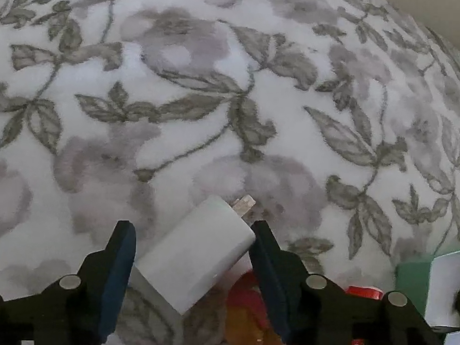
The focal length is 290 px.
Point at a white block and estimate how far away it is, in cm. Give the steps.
Location: (210, 239)
Edges: (173, 228), (221, 277)
Size in the image = √((221 − 173)² + (277 − 228)²) = 69 px
Real size ≈ 2.6 cm
Depth = focal length × real size ÷ size in the image = 290 × 2.6 ÷ 69 = 10.9 cm
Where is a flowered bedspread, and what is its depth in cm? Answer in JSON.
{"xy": [20, 89], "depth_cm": 15.0}
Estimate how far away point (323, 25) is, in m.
0.212
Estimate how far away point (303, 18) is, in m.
0.210
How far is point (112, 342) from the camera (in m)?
0.115
